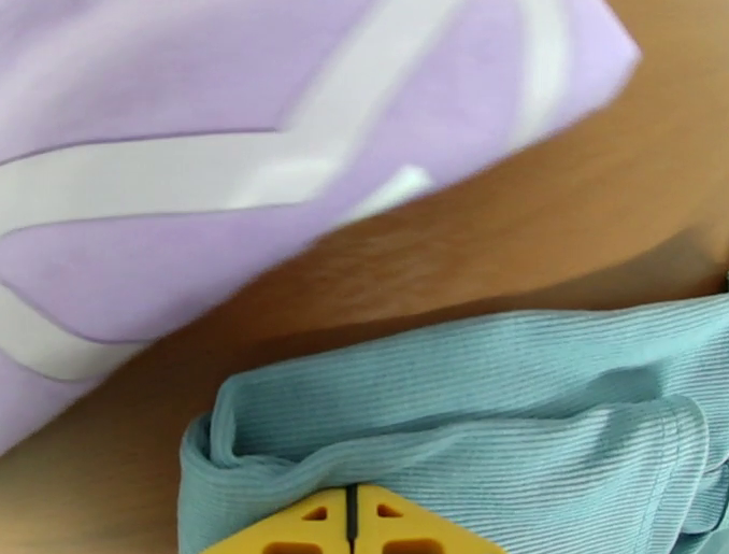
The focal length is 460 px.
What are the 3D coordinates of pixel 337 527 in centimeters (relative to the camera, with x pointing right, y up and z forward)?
(-0.5, -4.4, 7.1)

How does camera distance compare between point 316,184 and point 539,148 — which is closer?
point 316,184

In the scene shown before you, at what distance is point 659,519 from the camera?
0.11 metres

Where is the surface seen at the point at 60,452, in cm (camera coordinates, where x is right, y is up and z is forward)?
(-7.5, -4.4, 8.6)

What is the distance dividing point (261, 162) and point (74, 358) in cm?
4.5

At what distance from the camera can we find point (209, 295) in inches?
2.79

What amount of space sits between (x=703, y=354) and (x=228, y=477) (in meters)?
0.14

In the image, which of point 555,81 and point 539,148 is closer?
point 555,81

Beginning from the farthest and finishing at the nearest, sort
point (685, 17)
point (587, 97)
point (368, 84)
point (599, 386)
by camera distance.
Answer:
point (685, 17) > point (599, 386) > point (587, 97) > point (368, 84)

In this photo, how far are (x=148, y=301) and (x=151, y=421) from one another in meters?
0.04

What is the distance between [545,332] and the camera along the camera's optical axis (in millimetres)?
102

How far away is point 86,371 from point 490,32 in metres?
0.09

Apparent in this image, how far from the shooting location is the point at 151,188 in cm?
5.8

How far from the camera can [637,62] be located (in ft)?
0.40

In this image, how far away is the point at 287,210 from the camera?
0.224 feet

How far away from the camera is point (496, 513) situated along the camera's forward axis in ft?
0.32

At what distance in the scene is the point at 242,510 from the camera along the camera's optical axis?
0.258 feet

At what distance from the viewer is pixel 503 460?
0.10 meters

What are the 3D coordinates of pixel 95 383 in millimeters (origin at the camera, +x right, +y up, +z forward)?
(-50, -20, 71)

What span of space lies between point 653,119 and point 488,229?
8.0 centimetres

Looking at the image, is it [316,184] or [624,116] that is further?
[624,116]

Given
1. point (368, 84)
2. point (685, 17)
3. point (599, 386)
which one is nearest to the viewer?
point (368, 84)

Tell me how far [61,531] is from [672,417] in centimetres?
17.7
